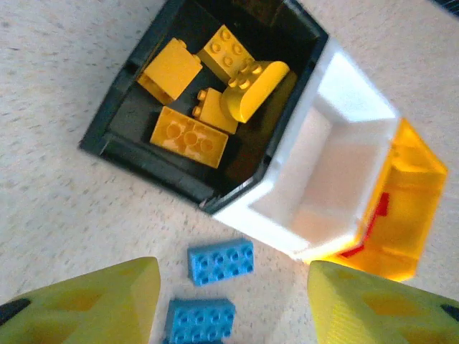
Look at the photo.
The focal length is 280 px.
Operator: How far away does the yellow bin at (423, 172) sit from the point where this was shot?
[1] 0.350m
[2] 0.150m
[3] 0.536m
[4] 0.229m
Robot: [1]
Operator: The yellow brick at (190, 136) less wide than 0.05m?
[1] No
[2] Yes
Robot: [2]
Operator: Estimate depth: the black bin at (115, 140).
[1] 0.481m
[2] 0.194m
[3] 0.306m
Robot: [2]
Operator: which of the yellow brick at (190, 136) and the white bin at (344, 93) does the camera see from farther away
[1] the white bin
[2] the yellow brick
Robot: [1]
